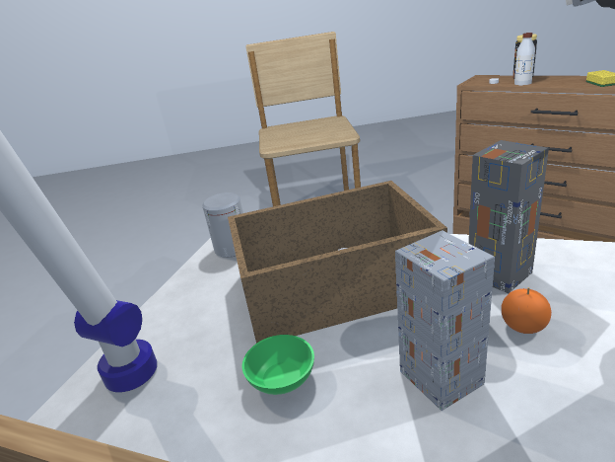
At what distance from the camera does the box at pixel [508, 207] appear?
630mm
What's the depth to the bowl at pixel [278, 363]?
616mm
How far from the camera would you say the point at [477, 214] is?
674mm
closer to camera: the point at [481, 76] or the can at pixel [219, 221]?
The can at pixel [219, 221]
I want to know how far the point at [425, 444] is from the camera.
488mm
Estimate depth: the point at [237, 366].
627mm
